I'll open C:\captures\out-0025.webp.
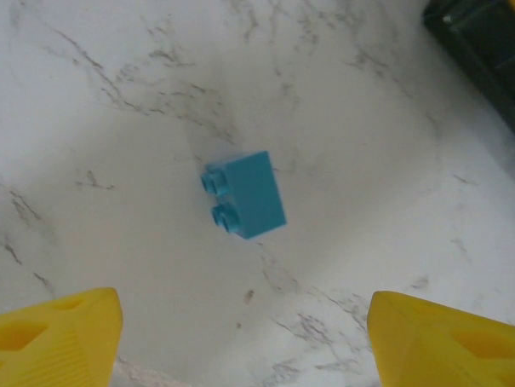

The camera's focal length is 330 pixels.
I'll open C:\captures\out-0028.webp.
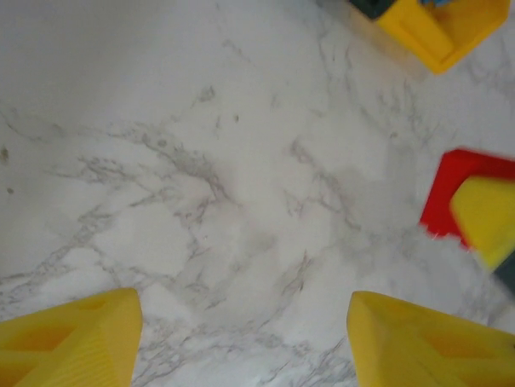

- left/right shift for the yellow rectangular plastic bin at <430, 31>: right by 0.160 m
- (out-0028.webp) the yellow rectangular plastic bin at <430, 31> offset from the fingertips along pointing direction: 0.260 m
